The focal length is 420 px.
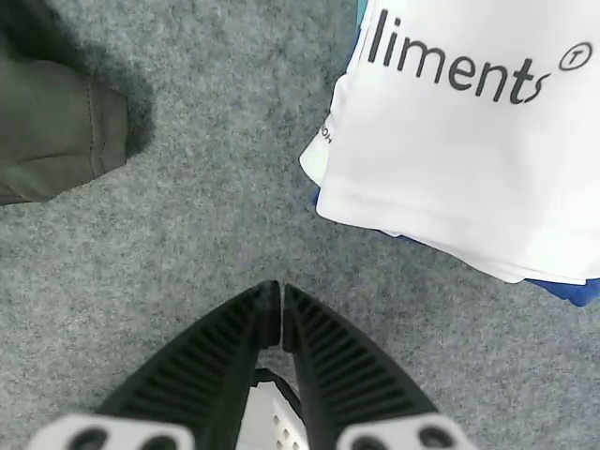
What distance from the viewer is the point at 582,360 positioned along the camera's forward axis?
0.26 meters

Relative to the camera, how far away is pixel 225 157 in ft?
0.74

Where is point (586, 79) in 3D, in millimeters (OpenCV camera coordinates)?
(105, -52, 154)

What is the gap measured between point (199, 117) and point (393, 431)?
186 mm

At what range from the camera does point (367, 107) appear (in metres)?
0.17

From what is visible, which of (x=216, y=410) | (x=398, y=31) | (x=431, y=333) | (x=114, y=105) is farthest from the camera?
(x=431, y=333)

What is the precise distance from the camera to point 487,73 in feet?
0.54

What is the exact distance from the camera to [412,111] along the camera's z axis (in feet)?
0.55

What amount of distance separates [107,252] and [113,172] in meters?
0.04

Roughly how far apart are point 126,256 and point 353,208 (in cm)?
13.7

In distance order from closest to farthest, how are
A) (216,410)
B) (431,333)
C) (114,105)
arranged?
(216,410)
(114,105)
(431,333)

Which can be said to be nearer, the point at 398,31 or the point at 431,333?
the point at 398,31

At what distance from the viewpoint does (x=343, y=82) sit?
0.17m

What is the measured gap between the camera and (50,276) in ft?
0.79

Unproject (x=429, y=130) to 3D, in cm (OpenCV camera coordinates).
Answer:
(5.3, -3.6, 16.8)

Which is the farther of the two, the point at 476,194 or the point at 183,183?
the point at 183,183

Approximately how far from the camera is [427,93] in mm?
165

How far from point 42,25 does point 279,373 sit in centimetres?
22.5

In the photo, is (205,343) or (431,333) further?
(431,333)

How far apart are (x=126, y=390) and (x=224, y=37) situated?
0.18 meters

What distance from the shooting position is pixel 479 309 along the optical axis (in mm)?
251

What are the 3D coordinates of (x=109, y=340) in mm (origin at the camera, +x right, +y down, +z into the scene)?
(-110, 70, 252)

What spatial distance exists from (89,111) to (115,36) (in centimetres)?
4.4
